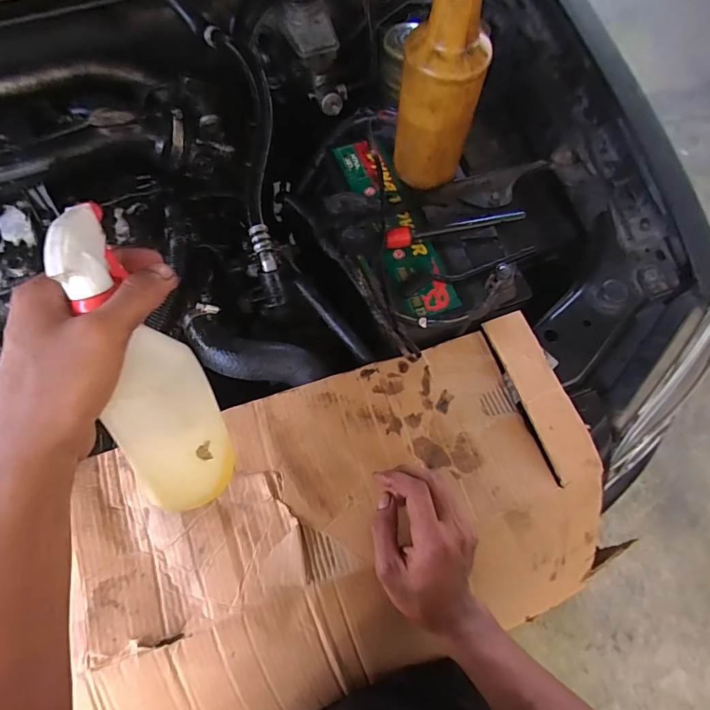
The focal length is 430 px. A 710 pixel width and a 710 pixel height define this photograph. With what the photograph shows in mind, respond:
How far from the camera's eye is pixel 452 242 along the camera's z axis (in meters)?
0.520

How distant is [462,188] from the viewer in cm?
55.1

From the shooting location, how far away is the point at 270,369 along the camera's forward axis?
47.7 centimetres

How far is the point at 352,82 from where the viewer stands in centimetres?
75.4

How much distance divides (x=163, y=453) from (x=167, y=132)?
0.532 m

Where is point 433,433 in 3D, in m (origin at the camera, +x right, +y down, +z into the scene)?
(0.085, 0.085, 0.469)

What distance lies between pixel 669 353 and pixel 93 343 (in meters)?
0.585

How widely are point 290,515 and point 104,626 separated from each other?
0.192m

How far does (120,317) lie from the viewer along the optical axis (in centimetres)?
24.7

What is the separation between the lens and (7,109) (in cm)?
70.4

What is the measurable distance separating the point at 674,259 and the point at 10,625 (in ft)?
2.211

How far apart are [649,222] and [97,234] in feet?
1.907

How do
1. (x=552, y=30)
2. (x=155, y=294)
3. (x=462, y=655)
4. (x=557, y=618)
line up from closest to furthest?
(x=155, y=294) < (x=462, y=655) < (x=552, y=30) < (x=557, y=618)

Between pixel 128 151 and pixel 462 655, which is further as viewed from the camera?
pixel 128 151

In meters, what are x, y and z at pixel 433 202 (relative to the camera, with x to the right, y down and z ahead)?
(0.098, -0.191, 0.539)

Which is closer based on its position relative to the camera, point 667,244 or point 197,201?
point 667,244

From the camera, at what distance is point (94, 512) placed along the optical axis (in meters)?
0.428

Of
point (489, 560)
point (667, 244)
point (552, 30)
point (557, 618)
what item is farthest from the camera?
point (557, 618)

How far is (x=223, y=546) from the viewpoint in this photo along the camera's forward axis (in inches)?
16.78

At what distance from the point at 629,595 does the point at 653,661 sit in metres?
0.224

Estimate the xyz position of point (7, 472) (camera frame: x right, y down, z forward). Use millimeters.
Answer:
(-179, 61, 222)

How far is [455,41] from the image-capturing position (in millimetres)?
402

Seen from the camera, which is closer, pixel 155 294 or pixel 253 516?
pixel 155 294
